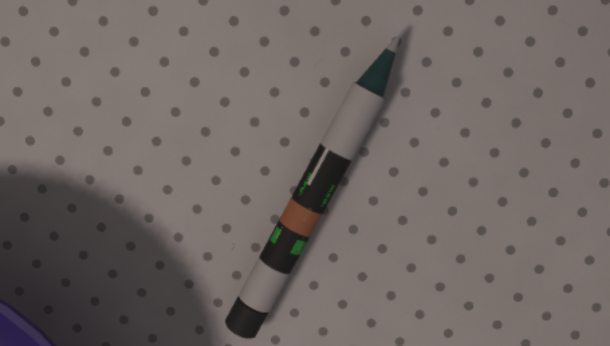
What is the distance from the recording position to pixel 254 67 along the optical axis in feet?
0.99

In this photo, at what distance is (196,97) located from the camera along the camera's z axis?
0.30 meters

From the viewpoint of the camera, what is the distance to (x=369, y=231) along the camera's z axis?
1.027 ft

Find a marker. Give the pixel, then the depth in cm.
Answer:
[311, 196], 29.7 cm

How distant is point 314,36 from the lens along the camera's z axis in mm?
300

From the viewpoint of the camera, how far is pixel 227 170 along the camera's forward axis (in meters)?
0.31

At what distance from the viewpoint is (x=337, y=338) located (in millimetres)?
321
